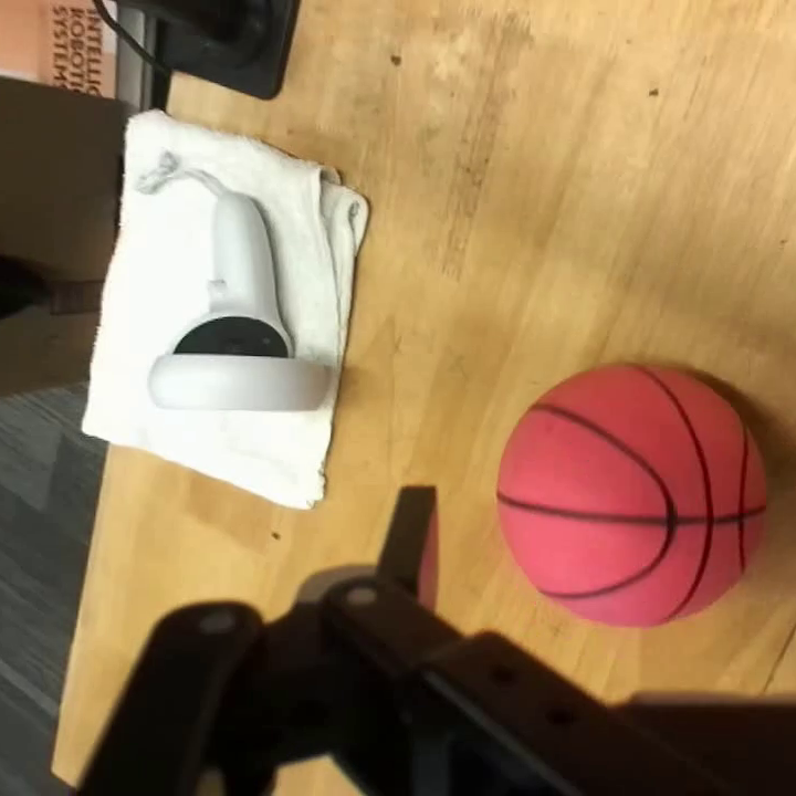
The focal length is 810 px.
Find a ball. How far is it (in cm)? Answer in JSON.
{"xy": [632, 494], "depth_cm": 31.4}
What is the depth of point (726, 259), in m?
0.39
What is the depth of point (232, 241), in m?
0.46
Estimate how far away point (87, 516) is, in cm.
170.9
